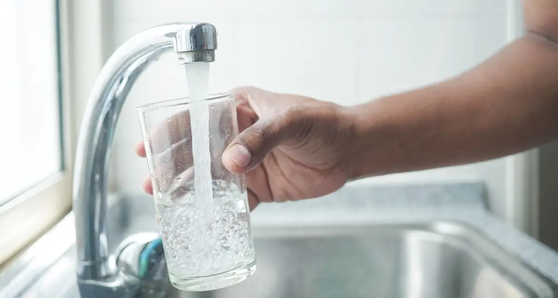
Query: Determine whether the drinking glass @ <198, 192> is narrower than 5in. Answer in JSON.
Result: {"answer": true}
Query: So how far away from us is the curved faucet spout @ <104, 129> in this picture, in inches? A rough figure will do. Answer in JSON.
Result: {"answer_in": 26}
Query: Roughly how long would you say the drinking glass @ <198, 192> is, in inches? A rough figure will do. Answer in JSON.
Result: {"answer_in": 5}
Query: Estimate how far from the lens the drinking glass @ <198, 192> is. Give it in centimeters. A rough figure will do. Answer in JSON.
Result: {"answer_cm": 57}
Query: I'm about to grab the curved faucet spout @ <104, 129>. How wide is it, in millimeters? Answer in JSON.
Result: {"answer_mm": 25}
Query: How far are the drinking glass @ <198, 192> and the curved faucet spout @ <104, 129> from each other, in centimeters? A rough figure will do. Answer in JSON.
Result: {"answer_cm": 13}
